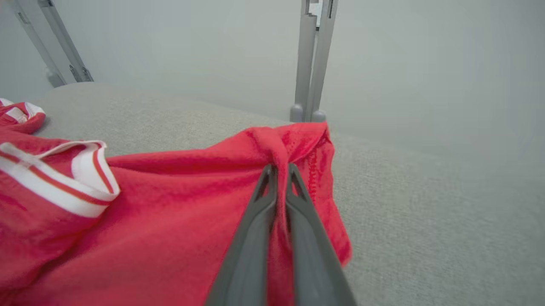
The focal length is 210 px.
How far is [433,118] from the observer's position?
49.4cm

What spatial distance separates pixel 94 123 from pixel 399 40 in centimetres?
56.5

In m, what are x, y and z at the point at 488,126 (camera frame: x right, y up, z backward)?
(0.490, 0.058, -0.459)

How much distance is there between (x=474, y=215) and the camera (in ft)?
0.659

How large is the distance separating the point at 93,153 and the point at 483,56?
2.051 feet

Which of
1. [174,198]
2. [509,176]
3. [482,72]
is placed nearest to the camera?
[174,198]

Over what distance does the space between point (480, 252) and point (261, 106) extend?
588 mm

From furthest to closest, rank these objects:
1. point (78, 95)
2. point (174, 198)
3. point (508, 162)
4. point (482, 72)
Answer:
point (508, 162) > point (482, 72) > point (78, 95) > point (174, 198)

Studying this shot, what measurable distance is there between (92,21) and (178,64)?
1.190 ft

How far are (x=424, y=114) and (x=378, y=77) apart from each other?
0.144 m

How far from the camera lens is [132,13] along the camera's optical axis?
626 mm

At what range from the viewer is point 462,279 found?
0.508 ft

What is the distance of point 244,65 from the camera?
602 millimetres

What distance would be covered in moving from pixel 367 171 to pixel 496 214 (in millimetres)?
132

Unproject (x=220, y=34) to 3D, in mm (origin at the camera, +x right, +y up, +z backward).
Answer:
(-141, 323, -569)

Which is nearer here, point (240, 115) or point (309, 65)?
point (240, 115)

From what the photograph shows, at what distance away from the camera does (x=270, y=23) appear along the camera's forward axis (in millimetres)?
507

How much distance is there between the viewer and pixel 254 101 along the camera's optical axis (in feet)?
2.185

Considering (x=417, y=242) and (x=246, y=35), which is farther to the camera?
(x=246, y=35)

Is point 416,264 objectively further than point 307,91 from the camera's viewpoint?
No

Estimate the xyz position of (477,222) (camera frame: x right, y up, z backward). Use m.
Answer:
(0.197, -0.068, -0.194)

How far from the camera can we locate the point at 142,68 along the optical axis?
29.59 inches

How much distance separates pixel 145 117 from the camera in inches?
11.89
